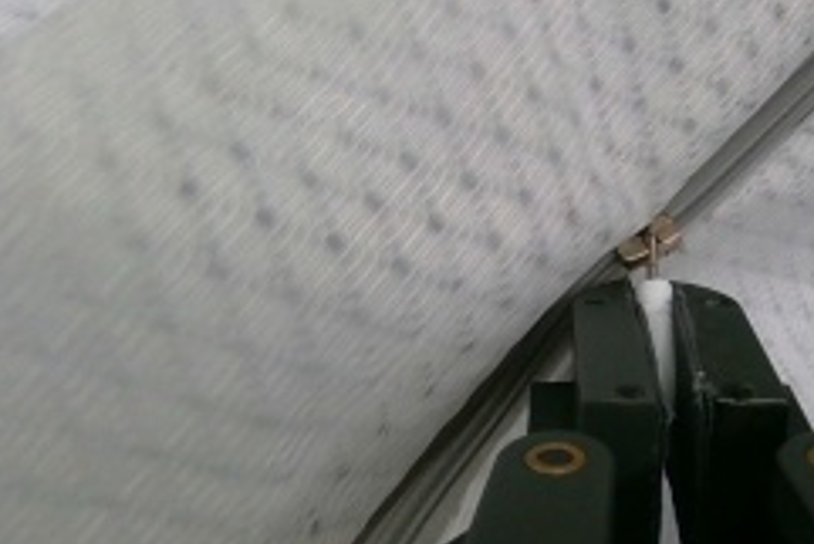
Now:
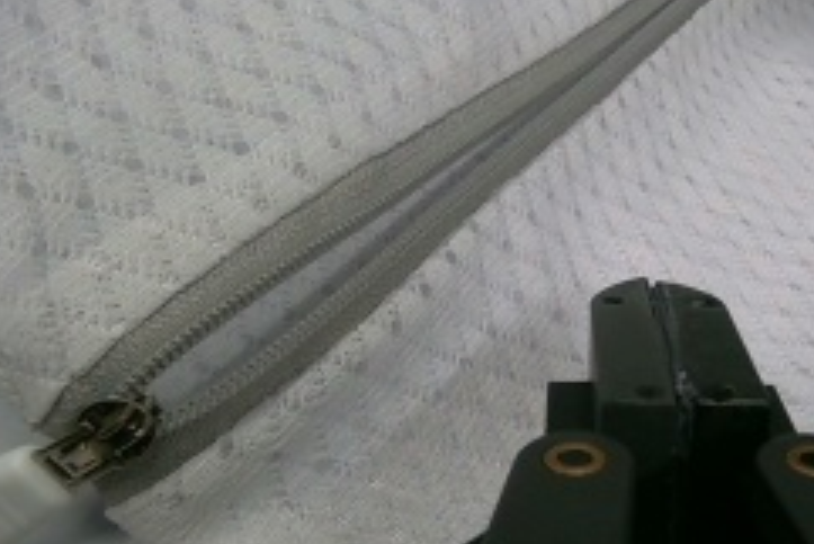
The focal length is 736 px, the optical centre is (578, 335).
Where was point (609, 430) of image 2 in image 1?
on the gripper
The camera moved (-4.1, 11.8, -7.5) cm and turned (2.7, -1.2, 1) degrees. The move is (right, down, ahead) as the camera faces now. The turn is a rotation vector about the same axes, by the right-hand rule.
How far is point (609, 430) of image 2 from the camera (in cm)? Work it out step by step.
Same point in image 1: it moves with the camera, so can't triangulate
Depth by eye ≈ 8.0 cm
